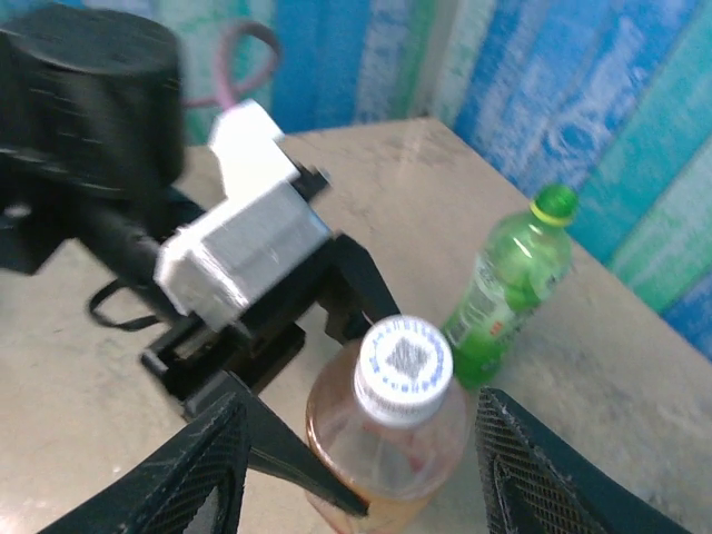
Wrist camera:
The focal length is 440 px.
To shift a zoomed-in viewing window from the white cap seen at (x=404, y=367) over to the yellow-green cap seen at (x=554, y=205), would the window move right or left?

right

If pixels are streamed from the bottom row upward, does the yellow-green cap seen at (x=554, y=205) arrive after the white cap seen at (x=404, y=367)?

yes

Mirror the photo across its vertical centre line. From the white cap seen at (x=404, y=367), which way is the green bottle seen at (x=523, y=261) now, left or right?

left

Would the yellow-green cap seen at (x=554, y=205) need a longer hook than the white cap seen at (x=404, y=367) to pull it in to the camera?

yes

A horizontal line sweeps down the photo from the top edge. Which of the yellow-green cap seen at (x=554, y=205) or the white cap seen at (x=404, y=367) does it touch first?

the yellow-green cap

